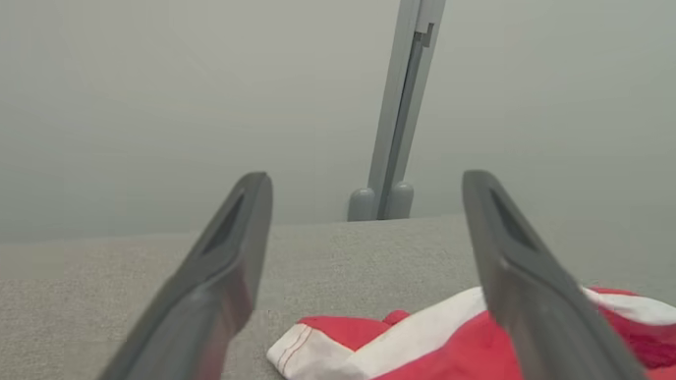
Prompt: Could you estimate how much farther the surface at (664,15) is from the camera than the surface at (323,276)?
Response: 35.5 centimetres.

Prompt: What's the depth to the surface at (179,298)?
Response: 7.8 centimetres.

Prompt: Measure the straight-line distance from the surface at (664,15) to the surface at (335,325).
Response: 78.5 centimetres.

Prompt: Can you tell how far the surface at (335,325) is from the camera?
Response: 28.8 centimetres.

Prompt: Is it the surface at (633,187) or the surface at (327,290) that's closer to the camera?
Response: The surface at (327,290).

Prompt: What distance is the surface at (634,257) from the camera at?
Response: 44.4 centimetres.

